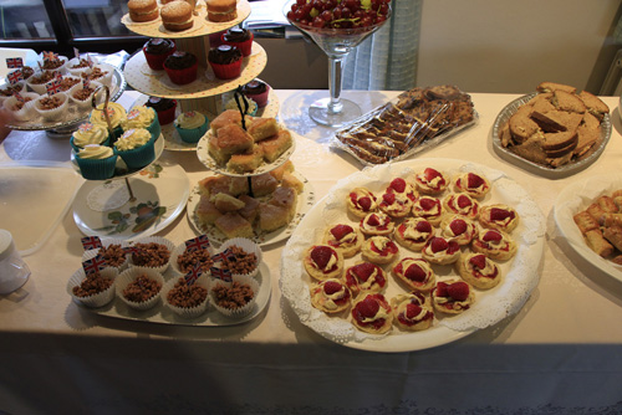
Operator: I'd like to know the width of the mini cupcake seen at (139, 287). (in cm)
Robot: Around 6.2 cm, I'd say.
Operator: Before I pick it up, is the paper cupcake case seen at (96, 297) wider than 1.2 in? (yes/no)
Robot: yes
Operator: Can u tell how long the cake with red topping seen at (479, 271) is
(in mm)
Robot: Approximately 65 mm.
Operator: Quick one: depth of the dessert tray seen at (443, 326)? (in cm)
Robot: Somewhere near 85.8 cm.
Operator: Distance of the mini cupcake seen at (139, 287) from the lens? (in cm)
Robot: Roughly 89.3 cm.
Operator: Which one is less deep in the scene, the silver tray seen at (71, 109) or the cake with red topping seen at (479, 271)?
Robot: Closer: the cake with red topping
